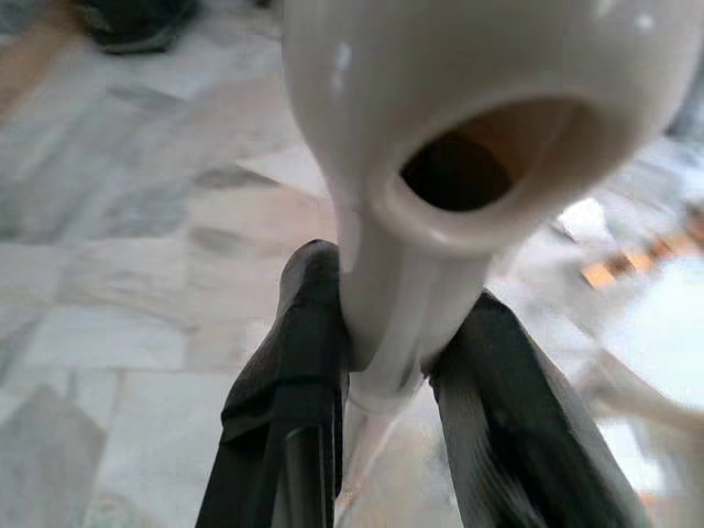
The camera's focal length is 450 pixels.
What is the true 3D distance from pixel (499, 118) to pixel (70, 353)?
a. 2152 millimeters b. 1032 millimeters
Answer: b.
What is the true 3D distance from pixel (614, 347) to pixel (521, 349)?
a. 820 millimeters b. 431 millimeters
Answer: a.
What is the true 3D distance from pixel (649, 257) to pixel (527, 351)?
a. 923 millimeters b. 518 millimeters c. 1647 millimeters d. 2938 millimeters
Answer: a.
